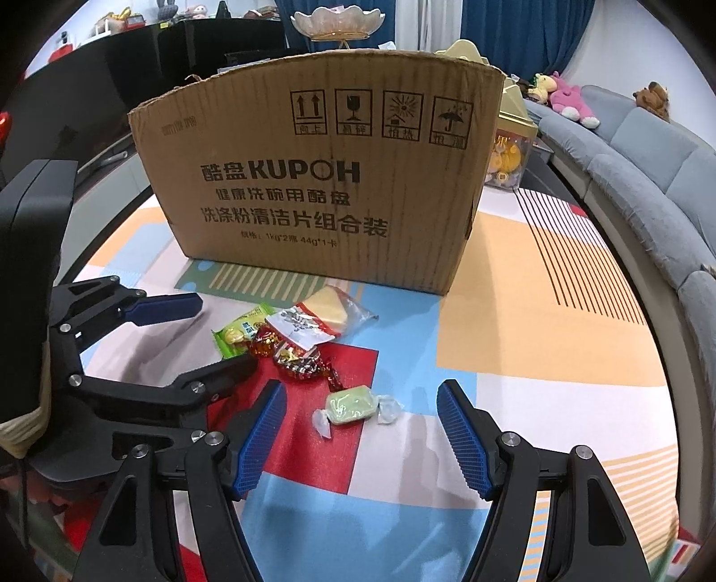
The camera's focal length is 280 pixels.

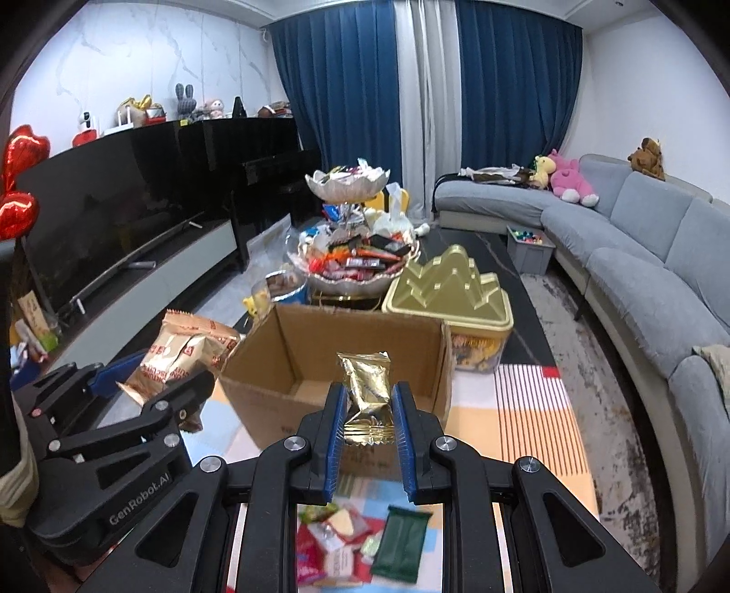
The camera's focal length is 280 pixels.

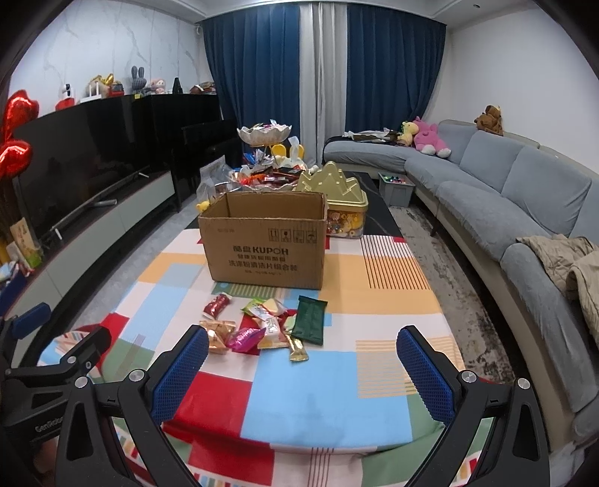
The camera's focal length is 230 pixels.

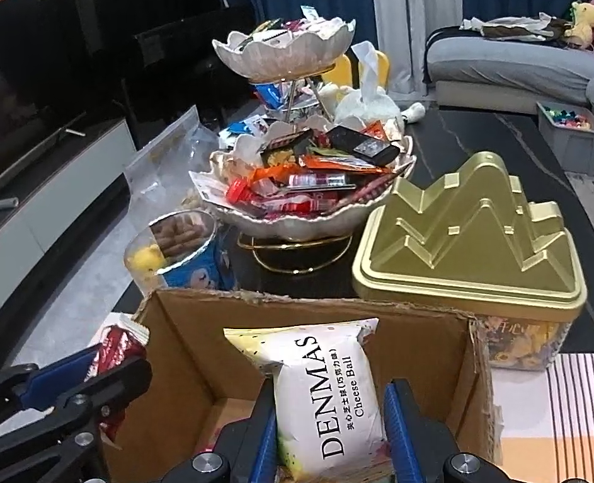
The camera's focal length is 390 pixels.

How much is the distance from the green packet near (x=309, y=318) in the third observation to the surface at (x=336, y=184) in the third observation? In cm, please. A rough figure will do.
Just about 35 cm.

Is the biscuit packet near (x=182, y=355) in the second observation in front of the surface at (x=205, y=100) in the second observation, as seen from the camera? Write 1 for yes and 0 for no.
1

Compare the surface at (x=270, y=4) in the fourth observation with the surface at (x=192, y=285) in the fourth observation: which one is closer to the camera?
The surface at (x=192, y=285) in the fourth observation is nearer.

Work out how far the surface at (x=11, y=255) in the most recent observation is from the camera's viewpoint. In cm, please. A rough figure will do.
Estimated at 104 cm.

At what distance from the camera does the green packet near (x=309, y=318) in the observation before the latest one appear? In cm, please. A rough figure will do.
38 cm, roughly.

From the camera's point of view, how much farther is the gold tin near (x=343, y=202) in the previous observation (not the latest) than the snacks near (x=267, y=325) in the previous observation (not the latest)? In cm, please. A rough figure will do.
The gap is 21 cm.

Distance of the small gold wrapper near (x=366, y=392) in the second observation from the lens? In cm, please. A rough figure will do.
The depth is 12 cm.

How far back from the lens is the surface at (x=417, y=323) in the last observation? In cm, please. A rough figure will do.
22 cm.

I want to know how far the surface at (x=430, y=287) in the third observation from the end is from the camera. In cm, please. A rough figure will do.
The surface at (x=430, y=287) in the third observation from the end sits about 41 cm away.

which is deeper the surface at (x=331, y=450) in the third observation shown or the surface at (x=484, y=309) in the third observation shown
Probably the surface at (x=484, y=309) in the third observation shown.

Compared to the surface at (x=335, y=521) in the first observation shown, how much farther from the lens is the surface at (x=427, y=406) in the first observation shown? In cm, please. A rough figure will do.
That's about 4 cm.

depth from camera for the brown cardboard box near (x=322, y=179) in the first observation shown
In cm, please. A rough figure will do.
That's 14 cm.

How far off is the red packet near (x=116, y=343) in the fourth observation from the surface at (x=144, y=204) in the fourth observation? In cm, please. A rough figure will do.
That's roughly 36 cm.

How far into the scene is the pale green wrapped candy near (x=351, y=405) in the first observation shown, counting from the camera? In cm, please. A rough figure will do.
Its depth is about 14 cm.

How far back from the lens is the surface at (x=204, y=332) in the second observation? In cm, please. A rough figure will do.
About 15 cm.

